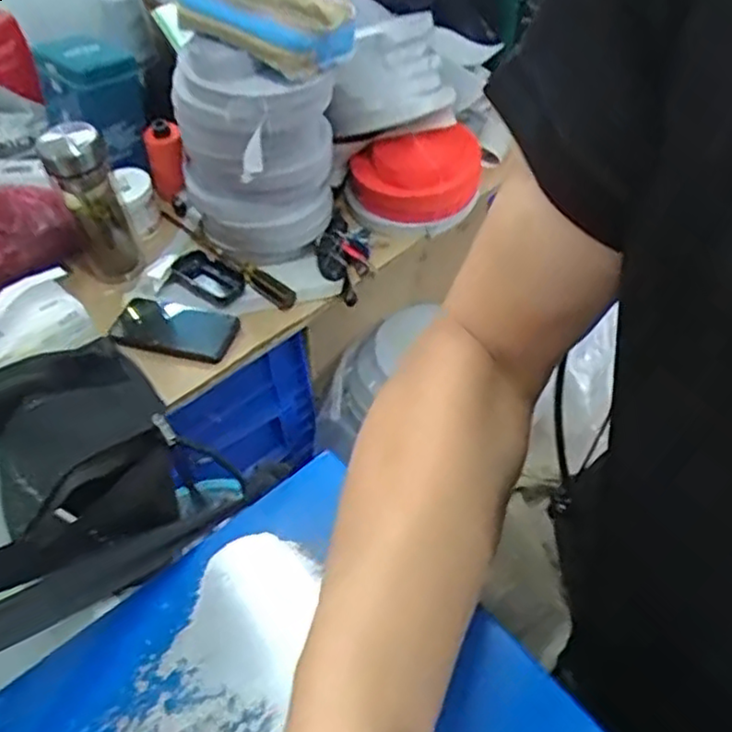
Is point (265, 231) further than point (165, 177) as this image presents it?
No

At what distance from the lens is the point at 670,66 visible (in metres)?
0.239

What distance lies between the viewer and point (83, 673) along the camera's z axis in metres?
0.354

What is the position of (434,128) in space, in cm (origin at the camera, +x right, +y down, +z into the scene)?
(10.0, -34.6, 101.7)

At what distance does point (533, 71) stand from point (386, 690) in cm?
25.5

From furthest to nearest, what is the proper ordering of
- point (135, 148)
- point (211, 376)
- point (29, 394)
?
point (135, 148) → point (211, 376) → point (29, 394)

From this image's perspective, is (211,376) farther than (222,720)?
Yes

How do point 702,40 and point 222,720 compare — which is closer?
point 702,40

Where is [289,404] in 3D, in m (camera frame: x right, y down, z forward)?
(-0.119, 0.060, 1.097)

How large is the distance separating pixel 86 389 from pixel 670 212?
1.290ft

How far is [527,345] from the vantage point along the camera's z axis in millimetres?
355

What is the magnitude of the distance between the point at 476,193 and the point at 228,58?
1.325 feet

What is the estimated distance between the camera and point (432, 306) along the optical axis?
47.62 inches

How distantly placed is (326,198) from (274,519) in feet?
2.237

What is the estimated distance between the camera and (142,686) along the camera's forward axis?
350 millimetres

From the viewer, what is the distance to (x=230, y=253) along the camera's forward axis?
1.010 metres

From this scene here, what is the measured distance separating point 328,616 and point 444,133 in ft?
2.860

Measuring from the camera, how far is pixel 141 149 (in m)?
1.231

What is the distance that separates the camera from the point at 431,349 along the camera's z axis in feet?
1.177

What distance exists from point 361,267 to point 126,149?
1.588 ft

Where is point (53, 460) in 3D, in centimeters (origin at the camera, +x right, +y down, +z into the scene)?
(-20.1, 6.1, 45.0)

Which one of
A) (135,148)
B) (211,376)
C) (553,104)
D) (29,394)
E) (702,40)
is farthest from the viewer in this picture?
(135,148)

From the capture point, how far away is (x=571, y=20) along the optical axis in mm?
285
